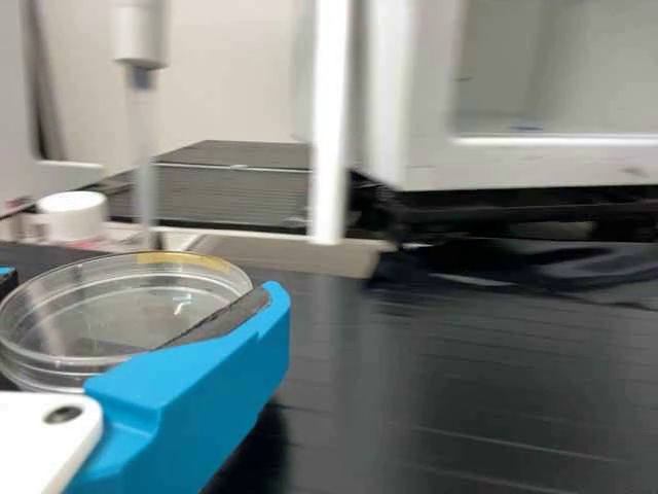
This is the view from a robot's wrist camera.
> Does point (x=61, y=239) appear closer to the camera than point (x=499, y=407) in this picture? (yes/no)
No
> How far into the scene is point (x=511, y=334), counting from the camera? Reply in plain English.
225 millimeters, roughly.
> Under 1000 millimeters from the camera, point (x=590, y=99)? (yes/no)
Yes
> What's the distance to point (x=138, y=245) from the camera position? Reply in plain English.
The camera is 372 millimeters from point (x=138, y=245).
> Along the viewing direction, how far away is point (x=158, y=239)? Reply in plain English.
Around 388 millimeters.
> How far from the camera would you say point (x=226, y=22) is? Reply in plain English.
Somewhere near 1055 millimeters.
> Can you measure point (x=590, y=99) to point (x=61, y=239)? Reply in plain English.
About 533 millimeters.
